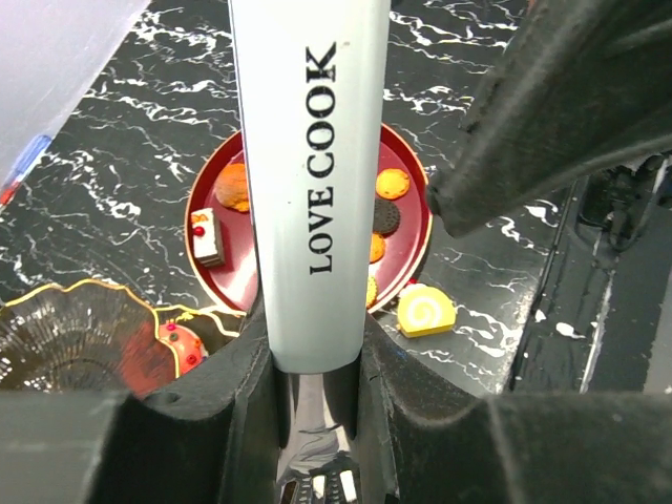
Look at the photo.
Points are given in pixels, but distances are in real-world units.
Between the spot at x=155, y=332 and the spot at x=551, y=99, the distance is 25.8 centimetres.
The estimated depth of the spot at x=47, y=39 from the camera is 63.4 centimetres.
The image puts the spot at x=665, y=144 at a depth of 8.2 centimetres.
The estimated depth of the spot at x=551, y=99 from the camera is 6.9 centimetres.
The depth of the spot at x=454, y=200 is 7.9 centimetres.
